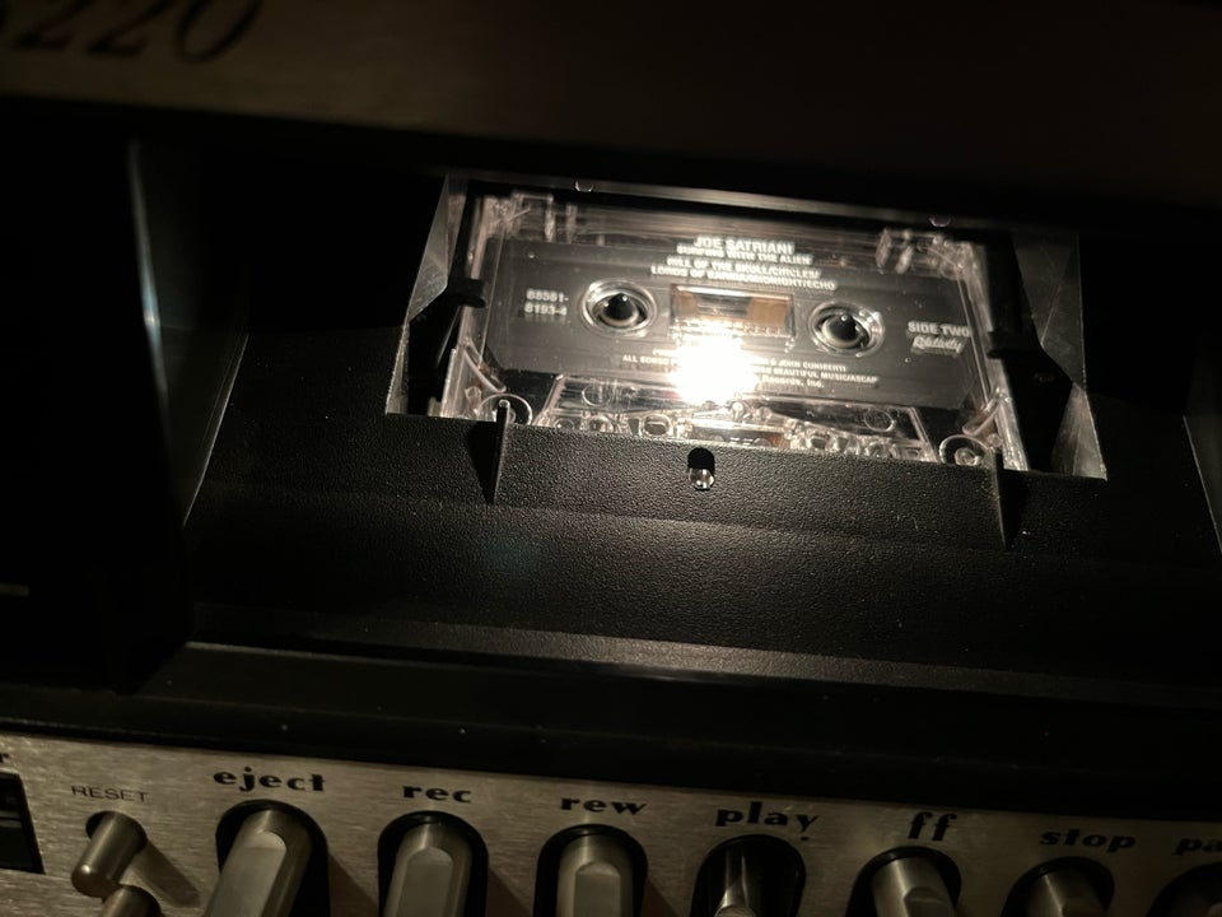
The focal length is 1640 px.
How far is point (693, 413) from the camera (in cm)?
29.5
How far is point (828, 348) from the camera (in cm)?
30.9
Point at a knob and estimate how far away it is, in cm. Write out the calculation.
Pixel: (108, 855)
Opposite edges: (85, 893), (129, 818)
Apparent size = √((129 - 85)² + (893 - 818)²) = 87 px
Actual size ≈ 1.2 cm
Distance from the camera = focal length · actual size / apparent size = 1640 · 1.2 / 87 = 22.6 cm
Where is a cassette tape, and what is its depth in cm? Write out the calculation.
Pixel: (730, 330)
Opposite edges: (465, 310), (999, 366)
Apparent size = √((999 - 465)² + (366 - 310)²) = 537 px
Actual size ≈ 10.1 cm
Distance from the camera = focal length · actual size / apparent size = 1640 · 10.1 / 537 = 30.8 cm
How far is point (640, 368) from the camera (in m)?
0.302
